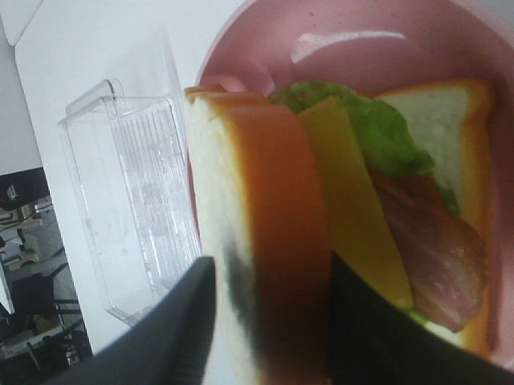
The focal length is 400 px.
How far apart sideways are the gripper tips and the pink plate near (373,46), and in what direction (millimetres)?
right: 48 millimetres
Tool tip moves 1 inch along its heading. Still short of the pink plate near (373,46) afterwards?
yes
